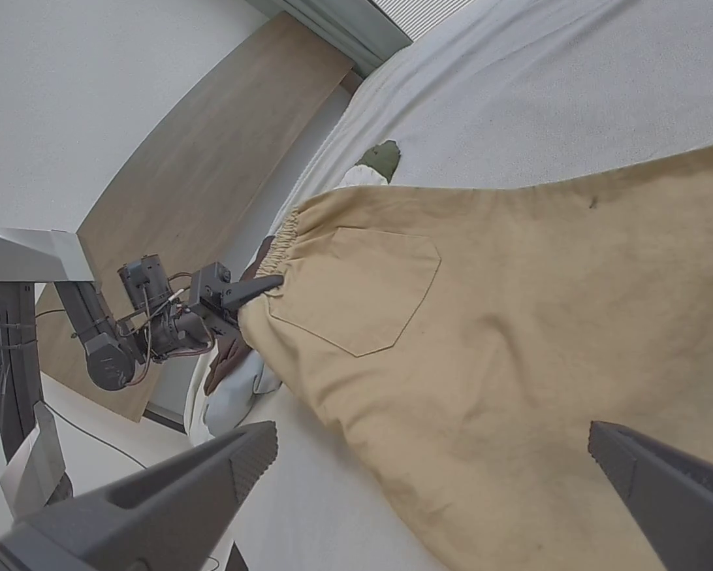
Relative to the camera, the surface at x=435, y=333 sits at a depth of 234 millimeters.
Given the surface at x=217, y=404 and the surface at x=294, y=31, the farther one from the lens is the surface at x=294, y=31.
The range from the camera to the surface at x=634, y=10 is 222 millimeters.
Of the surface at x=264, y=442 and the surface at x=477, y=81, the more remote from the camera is the surface at x=477, y=81.
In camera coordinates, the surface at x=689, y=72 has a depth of 150 millimeters.
